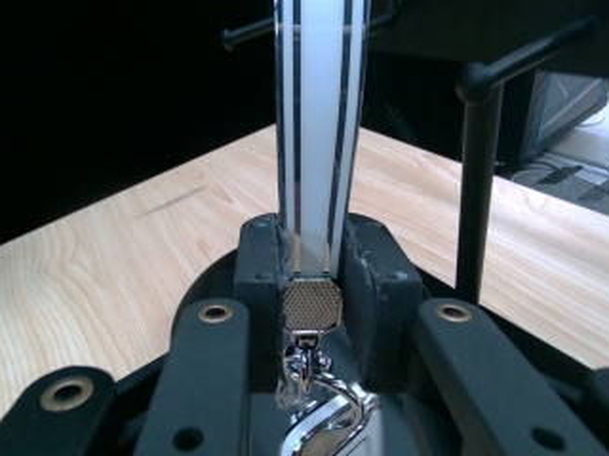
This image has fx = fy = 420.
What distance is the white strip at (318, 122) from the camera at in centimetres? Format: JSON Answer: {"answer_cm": 8.3}
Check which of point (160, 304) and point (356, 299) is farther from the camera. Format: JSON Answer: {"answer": "point (160, 304)"}
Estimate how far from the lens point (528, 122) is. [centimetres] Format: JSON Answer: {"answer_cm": 139.8}
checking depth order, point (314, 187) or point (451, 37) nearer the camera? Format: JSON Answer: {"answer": "point (314, 187)"}
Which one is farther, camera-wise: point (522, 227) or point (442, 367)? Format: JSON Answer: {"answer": "point (522, 227)"}
